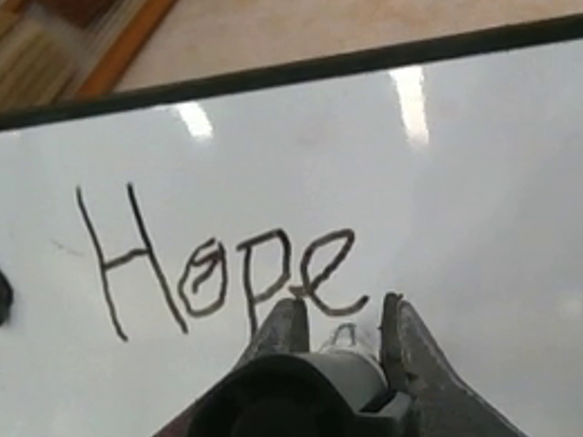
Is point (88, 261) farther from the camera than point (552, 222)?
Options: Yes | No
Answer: Yes
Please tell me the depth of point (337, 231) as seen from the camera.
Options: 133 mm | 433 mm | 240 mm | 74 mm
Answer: 240 mm
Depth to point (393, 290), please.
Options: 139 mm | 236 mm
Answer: 236 mm
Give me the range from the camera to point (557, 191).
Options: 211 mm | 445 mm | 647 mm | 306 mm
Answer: 211 mm
